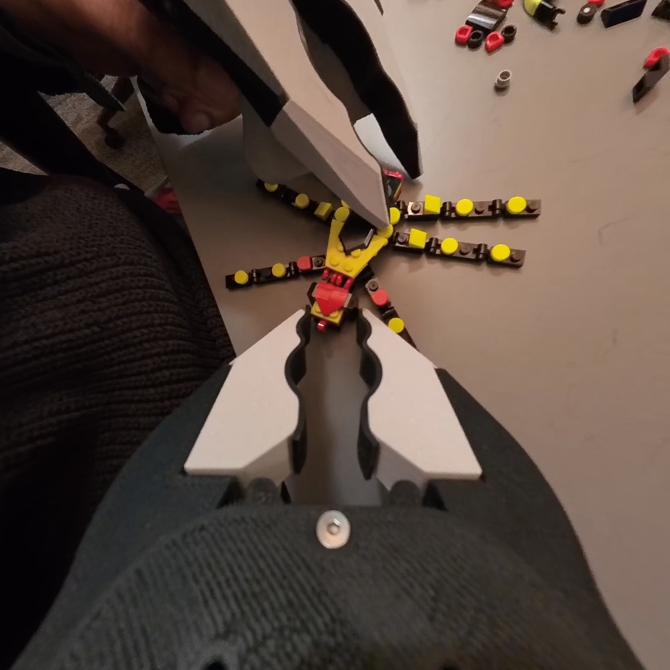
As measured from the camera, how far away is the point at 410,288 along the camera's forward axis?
15.4cm

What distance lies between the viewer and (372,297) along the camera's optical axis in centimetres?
14.8

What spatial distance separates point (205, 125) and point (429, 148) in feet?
0.400

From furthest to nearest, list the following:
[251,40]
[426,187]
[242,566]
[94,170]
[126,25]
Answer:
[94,170] → [426,187] → [126,25] → [251,40] → [242,566]

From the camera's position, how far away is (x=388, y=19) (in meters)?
0.176

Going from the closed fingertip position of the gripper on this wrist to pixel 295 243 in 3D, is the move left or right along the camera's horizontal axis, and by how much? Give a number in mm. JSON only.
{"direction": "left", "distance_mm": 24}

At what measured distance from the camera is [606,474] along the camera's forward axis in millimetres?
125

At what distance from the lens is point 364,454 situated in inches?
3.04

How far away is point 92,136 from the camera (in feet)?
3.837

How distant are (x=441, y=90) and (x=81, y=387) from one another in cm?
23.8

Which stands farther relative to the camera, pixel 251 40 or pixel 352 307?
pixel 352 307

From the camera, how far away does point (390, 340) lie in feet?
0.350

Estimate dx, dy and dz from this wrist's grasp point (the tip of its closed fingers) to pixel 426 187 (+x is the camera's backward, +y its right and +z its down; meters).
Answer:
(-0.006, 0.052, -0.069)

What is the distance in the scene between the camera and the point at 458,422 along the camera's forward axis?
0.074m

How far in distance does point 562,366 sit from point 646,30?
17.7 centimetres

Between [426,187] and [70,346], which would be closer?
[70,346]

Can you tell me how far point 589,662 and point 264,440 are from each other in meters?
0.063

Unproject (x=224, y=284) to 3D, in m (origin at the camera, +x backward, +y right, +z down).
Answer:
(-0.178, -0.070, -0.032)

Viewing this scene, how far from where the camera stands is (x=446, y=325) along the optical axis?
0.483ft

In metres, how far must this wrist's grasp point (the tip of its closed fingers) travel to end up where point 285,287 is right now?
0.037

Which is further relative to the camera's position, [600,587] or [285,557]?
[600,587]

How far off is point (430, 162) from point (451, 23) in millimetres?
87

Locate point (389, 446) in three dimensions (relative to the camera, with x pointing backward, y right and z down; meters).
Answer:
(-0.068, 0.013, 0.027)

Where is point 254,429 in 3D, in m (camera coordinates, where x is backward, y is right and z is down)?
(-0.072, -0.021, 0.024)

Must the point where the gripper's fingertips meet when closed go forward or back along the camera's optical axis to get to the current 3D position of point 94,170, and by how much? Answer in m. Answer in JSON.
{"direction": "forward", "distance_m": 0.138}

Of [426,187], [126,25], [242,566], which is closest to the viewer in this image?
[242,566]

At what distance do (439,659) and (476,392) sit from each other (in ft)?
0.389
